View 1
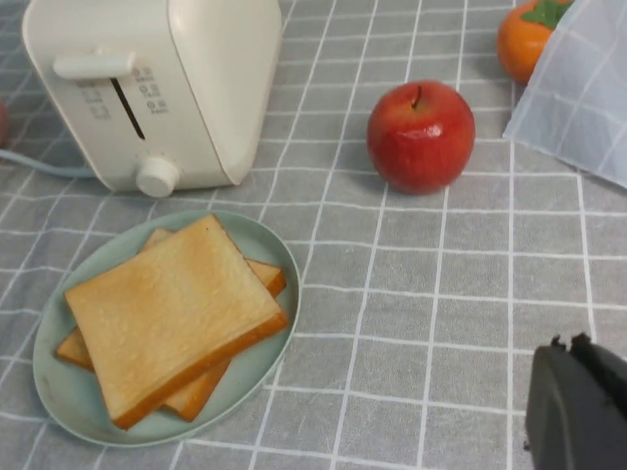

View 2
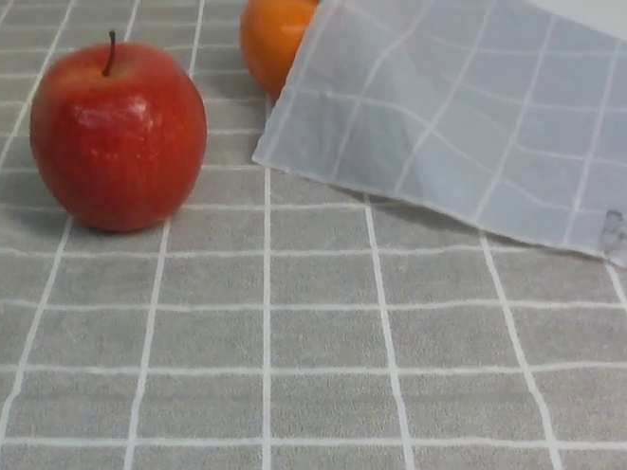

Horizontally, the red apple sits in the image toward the left.
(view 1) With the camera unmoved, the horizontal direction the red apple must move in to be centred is left.
